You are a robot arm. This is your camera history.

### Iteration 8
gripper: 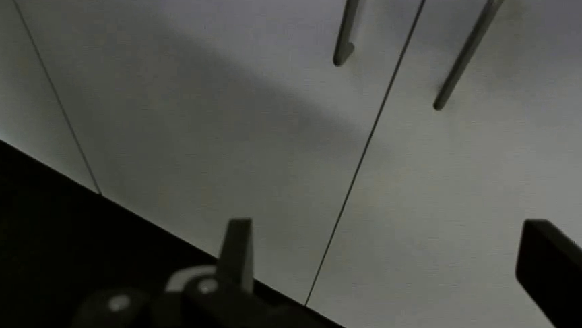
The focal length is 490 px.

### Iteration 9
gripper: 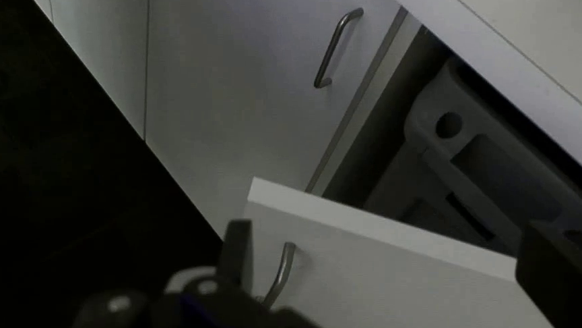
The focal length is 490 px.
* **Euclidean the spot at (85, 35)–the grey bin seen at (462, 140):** 0.936 m.
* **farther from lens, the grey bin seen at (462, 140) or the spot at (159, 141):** The spot at (159, 141).
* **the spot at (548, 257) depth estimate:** 0.141 m.
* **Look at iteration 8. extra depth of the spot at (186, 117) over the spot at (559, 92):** 0.243 m.
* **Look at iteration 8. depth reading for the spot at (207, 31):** 0.449 m.
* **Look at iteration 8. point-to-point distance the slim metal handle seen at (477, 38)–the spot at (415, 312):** 0.455 m.
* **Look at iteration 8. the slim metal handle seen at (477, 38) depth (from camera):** 0.303 m.
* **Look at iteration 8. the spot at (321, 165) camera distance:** 0.513 m.
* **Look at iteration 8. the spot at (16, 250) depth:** 0.956 m.
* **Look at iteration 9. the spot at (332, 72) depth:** 0.588 m.
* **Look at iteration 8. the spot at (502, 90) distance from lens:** 0.347 m.
